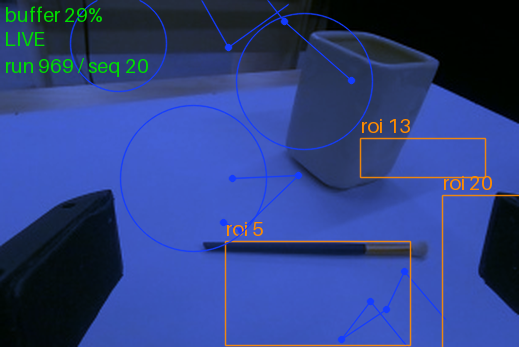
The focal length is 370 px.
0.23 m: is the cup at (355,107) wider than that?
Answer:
No.
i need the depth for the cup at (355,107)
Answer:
The estimated depth of the cup at (355,107) from the camera is 0.264 m.
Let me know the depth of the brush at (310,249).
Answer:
Measured from the camera, the brush at (310,249) is 0.247 m away.
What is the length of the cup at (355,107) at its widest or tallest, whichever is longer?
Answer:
The overall length of the cup at (355,107) works out to 0.135 m.
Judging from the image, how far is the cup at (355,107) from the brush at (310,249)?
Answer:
The direct distance between the cup at (355,107) and the brush at (310,249) works out to 0.107 m.
